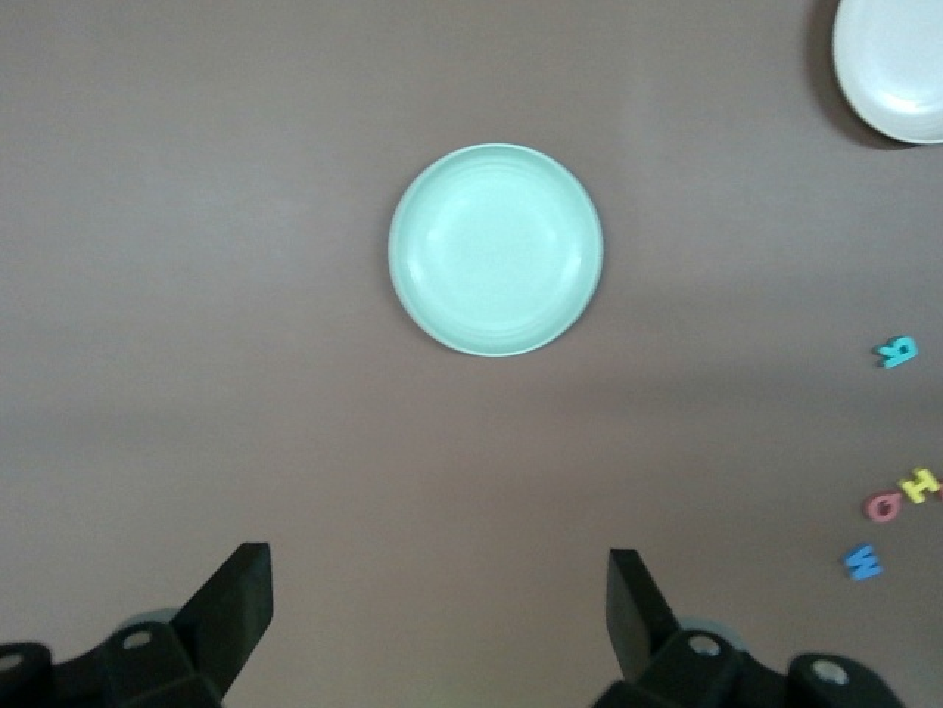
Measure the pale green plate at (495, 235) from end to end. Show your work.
Physical span ≈ 20.0 cm
Edges: (495, 143), (495, 356)
Apparent span = 356 - 143 = 213 px
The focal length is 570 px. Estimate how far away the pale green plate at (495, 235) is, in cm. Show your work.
Depth = focal length * physical span / apparent span = 570 * 20.0 / 213 = 53.5 cm
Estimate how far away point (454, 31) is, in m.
0.530
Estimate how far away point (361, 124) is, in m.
0.542
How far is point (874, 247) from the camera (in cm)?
58.0
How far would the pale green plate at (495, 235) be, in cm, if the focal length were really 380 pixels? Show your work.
Depth = focal length * physical span / apparent span = 380 * 20.0 / 213 = 35.7 cm
